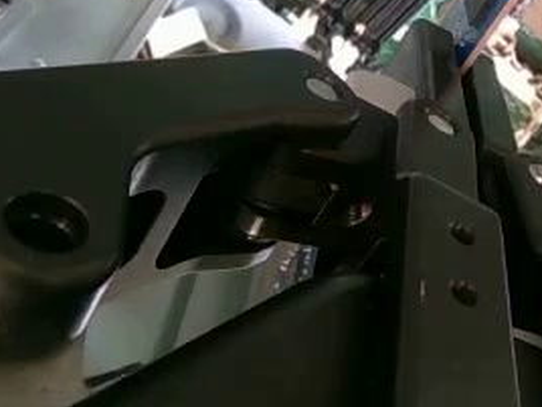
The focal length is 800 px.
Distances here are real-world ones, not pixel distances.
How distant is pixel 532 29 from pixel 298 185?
241 millimetres

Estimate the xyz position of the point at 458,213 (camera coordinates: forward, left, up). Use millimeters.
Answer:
(93, -22, -1)

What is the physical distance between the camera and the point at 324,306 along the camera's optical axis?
8.3cm

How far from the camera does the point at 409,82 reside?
0.134 m

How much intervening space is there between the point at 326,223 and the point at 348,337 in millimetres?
32

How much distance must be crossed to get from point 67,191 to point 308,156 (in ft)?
0.133

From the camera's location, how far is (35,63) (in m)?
0.221

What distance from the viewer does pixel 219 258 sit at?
104 mm

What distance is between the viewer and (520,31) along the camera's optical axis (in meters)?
0.319

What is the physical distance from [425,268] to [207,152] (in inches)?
1.16

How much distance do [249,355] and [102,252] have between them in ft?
0.052

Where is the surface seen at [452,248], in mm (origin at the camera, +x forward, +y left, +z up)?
(87, -20, -5)

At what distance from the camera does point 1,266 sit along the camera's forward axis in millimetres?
68

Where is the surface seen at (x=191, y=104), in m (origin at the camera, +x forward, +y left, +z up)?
(0.094, 0.009, 0.012)

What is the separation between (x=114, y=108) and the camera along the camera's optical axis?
3.47 inches

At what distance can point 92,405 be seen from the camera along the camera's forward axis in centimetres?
6.7

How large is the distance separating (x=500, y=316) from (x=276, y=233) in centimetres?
3.8

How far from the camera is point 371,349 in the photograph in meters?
0.080
